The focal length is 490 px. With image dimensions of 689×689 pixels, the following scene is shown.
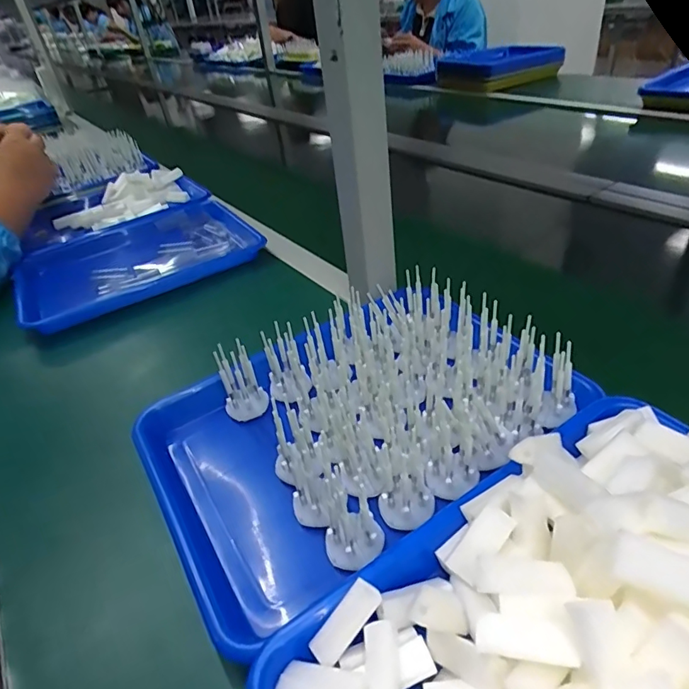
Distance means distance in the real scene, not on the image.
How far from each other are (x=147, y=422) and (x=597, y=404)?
1.222 feet

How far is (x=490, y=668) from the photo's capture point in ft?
0.752

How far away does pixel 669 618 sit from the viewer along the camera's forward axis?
208mm

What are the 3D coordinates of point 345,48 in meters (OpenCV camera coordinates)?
(0.001, -0.242, 0.401)

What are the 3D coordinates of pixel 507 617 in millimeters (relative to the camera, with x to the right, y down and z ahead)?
(79, 132, 237)

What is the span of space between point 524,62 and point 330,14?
1313mm

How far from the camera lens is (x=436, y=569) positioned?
0.303 metres

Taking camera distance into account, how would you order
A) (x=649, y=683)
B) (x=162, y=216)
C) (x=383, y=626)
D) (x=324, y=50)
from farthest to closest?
(x=162, y=216), (x=324, y=50), (x=383, y=626), (x=649, y=683)

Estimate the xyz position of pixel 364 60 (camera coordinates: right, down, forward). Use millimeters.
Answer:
(17, -239, 412)

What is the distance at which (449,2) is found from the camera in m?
1.909

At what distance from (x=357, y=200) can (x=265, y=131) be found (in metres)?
2.157

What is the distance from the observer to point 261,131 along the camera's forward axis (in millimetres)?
2370

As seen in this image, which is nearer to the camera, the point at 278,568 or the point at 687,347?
the point at 278,568

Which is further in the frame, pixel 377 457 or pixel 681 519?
pixel 377 457

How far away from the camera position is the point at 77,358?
0.592 metres

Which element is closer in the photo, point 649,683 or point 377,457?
point 649,683

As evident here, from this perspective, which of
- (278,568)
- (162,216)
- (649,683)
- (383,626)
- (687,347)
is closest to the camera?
(649,683)

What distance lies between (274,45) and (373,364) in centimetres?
233.2

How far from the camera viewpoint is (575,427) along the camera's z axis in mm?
357

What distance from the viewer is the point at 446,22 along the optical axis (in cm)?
191.2

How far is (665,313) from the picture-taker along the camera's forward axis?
1.345 metres

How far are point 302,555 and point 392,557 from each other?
70 mm

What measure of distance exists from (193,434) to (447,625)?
0.907 feet
